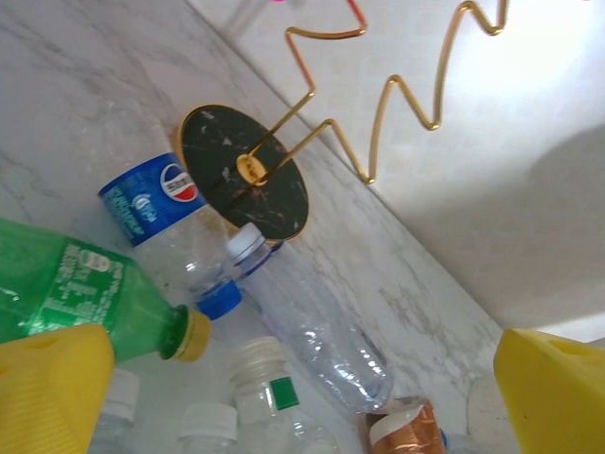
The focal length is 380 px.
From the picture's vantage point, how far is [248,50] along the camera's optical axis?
1.622 feet

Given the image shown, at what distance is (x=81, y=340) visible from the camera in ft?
0.27

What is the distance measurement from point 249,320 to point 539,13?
43.0 cm

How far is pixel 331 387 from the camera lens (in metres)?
0.31

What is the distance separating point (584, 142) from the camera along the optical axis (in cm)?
47.6

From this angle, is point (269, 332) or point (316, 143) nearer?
point (269, 332)

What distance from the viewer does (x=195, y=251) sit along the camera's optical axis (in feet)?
0.81

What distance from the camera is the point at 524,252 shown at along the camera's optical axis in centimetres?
60.4

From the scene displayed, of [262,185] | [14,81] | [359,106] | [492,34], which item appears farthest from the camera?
[359,106]

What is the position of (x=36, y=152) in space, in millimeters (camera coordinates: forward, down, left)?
(248, -49, 175)

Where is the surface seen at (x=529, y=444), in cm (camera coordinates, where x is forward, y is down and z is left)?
(8.4, 4.8, -5.0)

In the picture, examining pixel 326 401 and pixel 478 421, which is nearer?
pixel 326 401

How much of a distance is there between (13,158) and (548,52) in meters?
0.51

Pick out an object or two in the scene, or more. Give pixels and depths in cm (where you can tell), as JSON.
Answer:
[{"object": "clear bottle", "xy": [310, 328]}, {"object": "blue-labelled bottle", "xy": [155, 195], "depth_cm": 23.3}, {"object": "green bottle", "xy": [67, 289], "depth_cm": 16.7}]

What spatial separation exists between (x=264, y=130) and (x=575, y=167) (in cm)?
40.9

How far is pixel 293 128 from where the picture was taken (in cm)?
50.3

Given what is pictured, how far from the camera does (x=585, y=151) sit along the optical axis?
0.48 m

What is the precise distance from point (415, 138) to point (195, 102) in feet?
0.97
